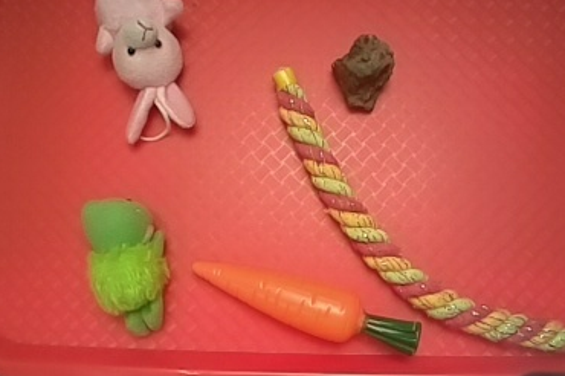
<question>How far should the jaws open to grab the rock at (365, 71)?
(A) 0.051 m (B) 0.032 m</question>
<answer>B</answer>
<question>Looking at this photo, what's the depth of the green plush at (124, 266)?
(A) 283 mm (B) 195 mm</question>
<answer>A</answer>
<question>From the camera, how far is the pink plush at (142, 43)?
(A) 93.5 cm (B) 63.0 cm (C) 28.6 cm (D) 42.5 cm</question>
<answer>C</answer>
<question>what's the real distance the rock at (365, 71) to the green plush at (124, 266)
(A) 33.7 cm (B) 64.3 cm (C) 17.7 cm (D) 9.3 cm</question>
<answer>C</answer>
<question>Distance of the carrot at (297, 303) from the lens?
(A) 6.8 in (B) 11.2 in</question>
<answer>B</answer>
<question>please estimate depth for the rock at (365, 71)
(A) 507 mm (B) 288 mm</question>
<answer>B</answer>
